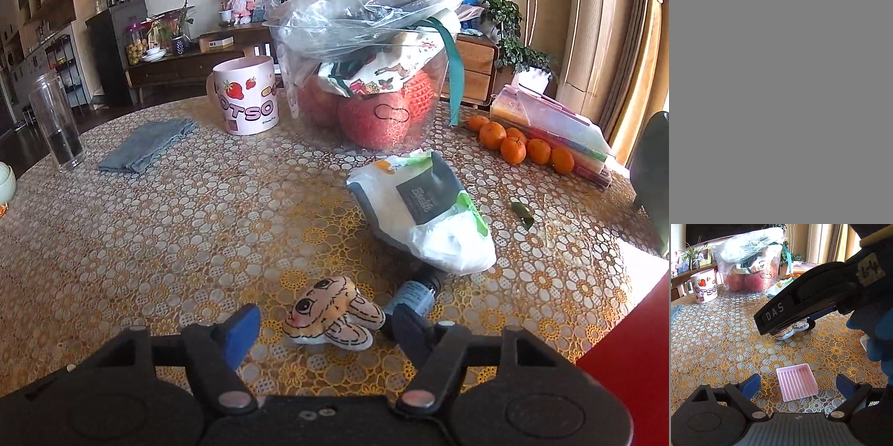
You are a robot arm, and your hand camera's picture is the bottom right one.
Width-wise, the pink ridged tray near (797, 382) comes in at four centimetres.
Of the pink ridged tray near (797, 382) and the toy near (789, 332), the one nearer the lens is the pink ridged tray.
